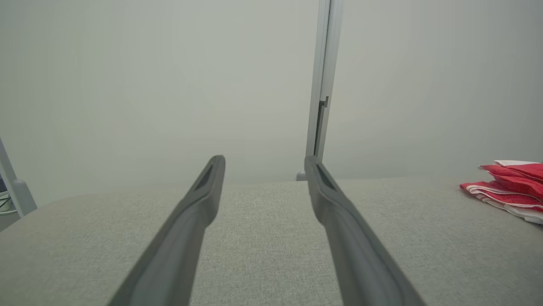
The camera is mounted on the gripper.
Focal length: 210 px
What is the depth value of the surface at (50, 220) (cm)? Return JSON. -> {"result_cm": 32.8}
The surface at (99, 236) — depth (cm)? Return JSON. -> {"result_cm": 29.0}
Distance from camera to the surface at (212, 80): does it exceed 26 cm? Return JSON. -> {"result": true}
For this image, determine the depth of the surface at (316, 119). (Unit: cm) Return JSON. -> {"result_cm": 69.3}
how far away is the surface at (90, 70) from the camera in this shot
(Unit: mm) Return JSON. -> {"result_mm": 558}
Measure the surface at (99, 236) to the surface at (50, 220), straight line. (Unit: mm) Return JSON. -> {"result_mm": 127}
